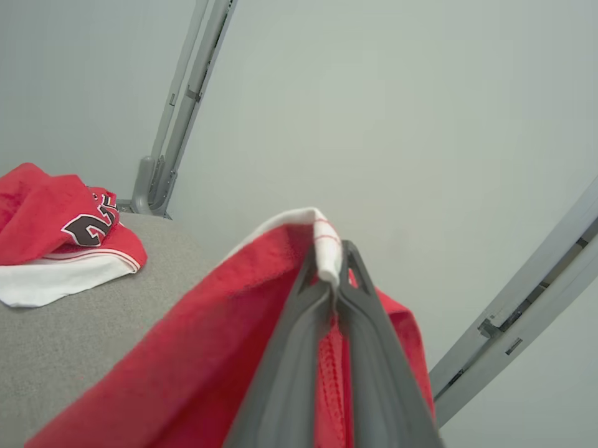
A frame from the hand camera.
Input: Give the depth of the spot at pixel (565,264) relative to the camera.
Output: 16.7 in.
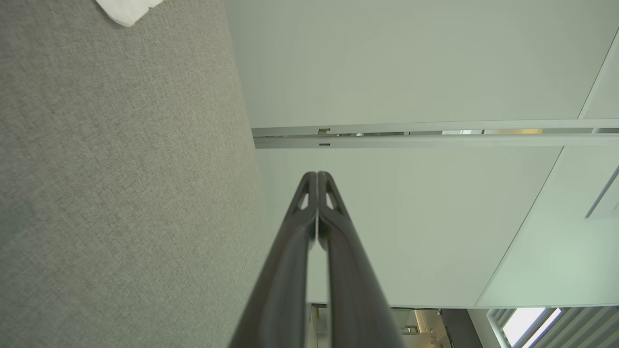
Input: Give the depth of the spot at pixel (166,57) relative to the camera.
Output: 8.1 in.
